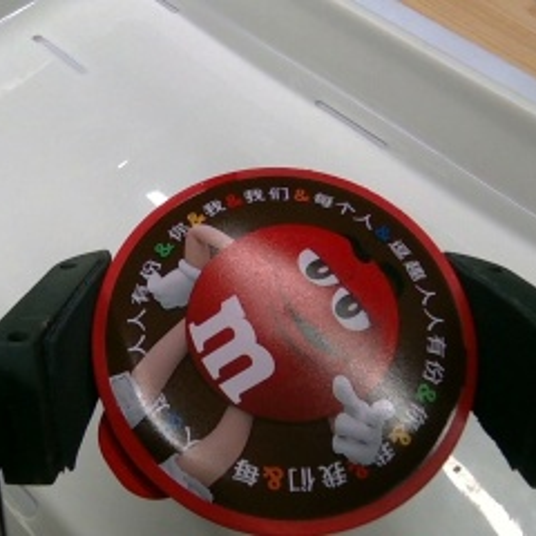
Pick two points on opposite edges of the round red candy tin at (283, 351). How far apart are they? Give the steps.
True size ≈ 6.4 cm
Edge pixels: (94, 351), (474, 351)
Apparent size = 474 - 94 = 380 px
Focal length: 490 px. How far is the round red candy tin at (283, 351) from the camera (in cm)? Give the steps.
Depth = focal length × true size / apparent size = 490 × 6.4 / 380 = 8.3 cm
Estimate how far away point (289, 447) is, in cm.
7.5
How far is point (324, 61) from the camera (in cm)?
19.6
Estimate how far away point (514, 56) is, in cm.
24.7
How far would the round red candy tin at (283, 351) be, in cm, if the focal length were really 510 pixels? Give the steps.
Depth = focal length × true size / apparent size = 510 × 6.4 / 380 = 8.6 cm
